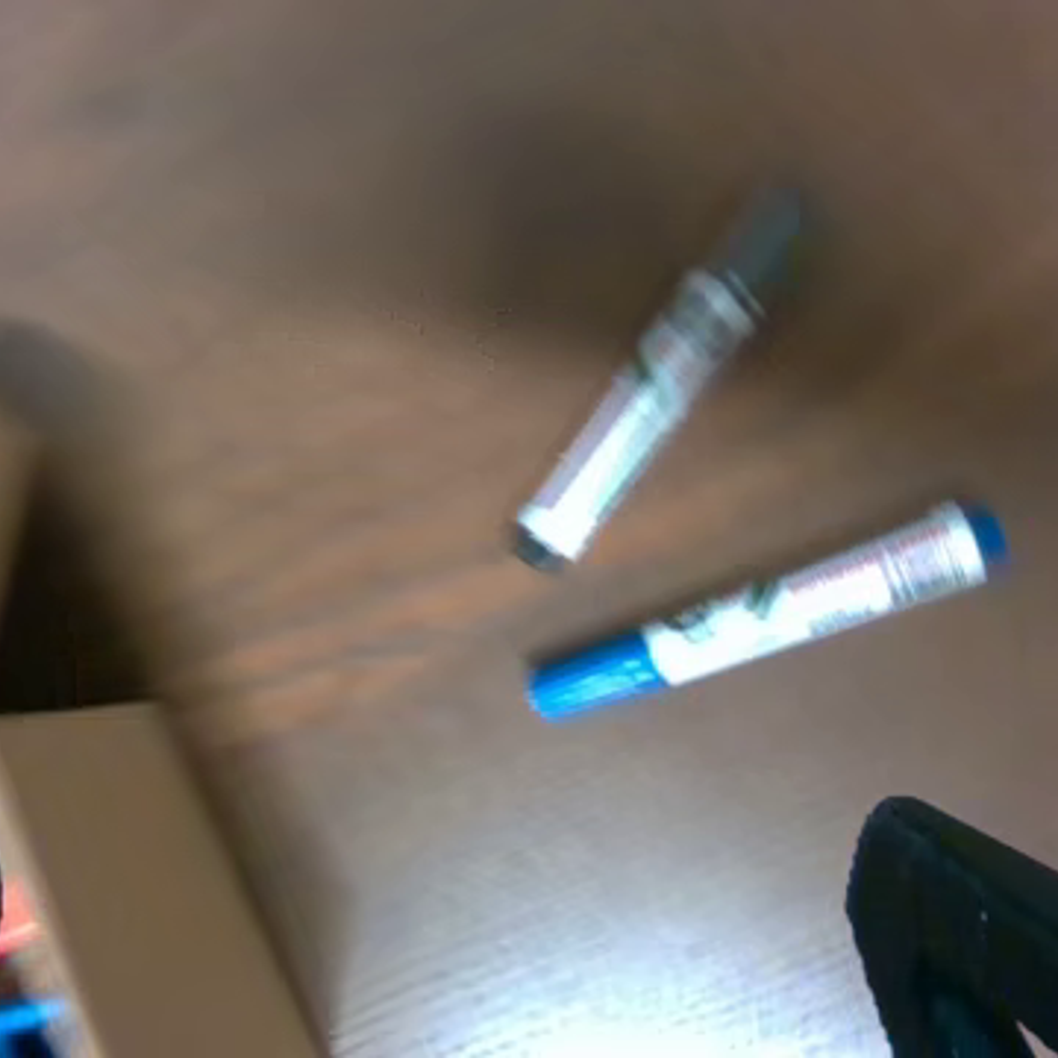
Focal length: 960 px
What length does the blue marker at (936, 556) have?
139 mm.
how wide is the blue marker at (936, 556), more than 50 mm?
No.
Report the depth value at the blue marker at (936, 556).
262 mm.
